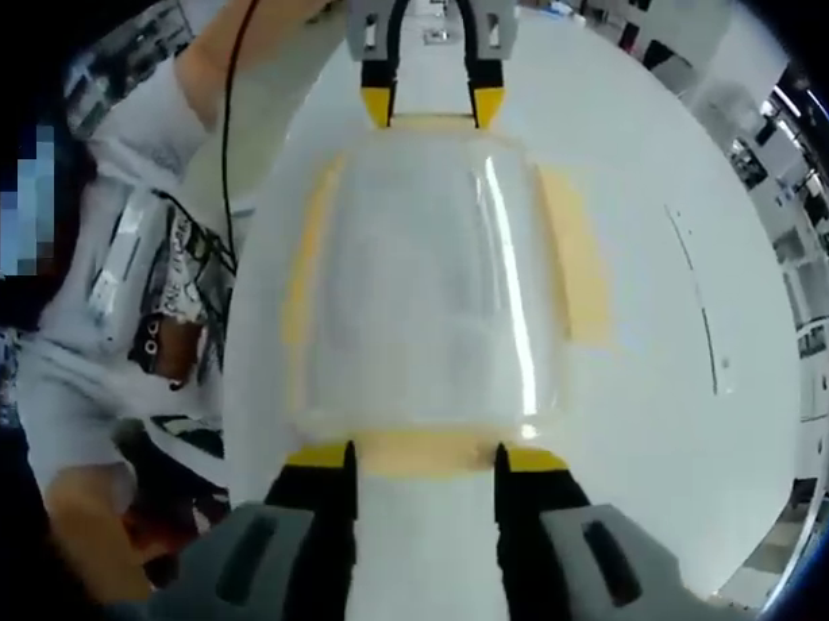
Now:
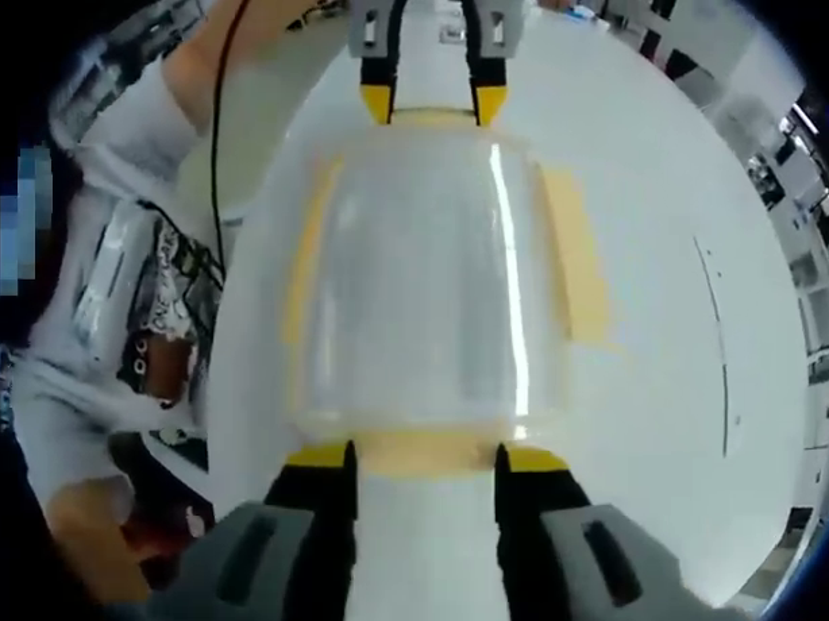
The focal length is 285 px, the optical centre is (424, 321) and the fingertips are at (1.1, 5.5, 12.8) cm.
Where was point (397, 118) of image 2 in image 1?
[397, 121]
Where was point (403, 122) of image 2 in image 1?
[402, 125]
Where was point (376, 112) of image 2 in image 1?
[375, 115]
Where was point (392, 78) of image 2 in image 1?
[392, 82]
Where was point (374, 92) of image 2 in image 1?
[374, 95]
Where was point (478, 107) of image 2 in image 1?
[476, 109]
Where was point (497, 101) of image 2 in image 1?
[495, 103]
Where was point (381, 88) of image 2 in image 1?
[380, 91]
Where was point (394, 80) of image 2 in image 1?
[394, 84]
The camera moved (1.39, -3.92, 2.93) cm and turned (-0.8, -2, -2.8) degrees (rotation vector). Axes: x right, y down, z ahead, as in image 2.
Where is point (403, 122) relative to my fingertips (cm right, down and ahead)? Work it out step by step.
Match in image 1: (402, 125)
Lens distortion: too large to triangulate
Depth by eye ≈ 17.7 cm
Right of the camera ≈ -1.6 cm
Down from the camera ≈ -15.1 cm
Offset = (right, down, depth) - fingertips = (-1.6, -15.1, 17.7) - (1.1, 5.5, 12.8) = (-2.7, -20.6, 4.9) cm
If I closed now, would that point be between the fingertips? no
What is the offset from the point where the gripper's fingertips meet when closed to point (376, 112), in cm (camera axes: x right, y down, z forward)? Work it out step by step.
Match in image 1: (375, 115)
Lens distortion: too large to triangulate
Depth by eye ≈ 16.1 cm
Right of the camera ≈ -3.5 cm
Down from the camera ≈ -14.9 cm
Offset = (right, down, depth) - fingertips = (-3.5, -14.9, 16.1) - (1.1, 5.5, 12.8) = (-4.6, -20.4, 3.3) cm
If I closed now, would that point be between the fingertips? no
